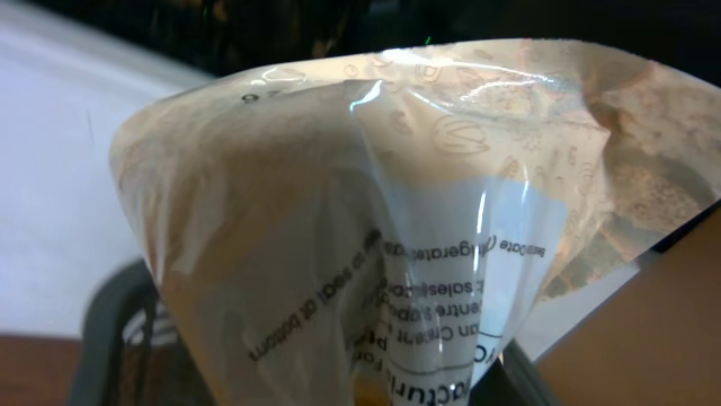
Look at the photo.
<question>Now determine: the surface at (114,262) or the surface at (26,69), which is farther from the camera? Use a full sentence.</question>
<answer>Looking at the surface at (114,262) and the surface at (26,69), the one further back is the surface at (114,262).</answer>
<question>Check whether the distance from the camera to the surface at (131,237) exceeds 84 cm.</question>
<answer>no</answer>
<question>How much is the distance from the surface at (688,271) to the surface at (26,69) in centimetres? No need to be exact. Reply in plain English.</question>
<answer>Straight-line distance, the surface at (688,271) to the surface at (26,69): 96 cm.</answer>
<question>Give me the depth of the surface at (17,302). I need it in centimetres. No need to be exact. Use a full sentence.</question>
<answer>From the viewpoint of this photo, the surface at (17,302) is 42 cm away.</answer>
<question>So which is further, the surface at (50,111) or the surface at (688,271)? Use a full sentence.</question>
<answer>Given the surface at (50,111) and the surface at (688,271), the farther one from the lens is the surface at (688,271).</answer>
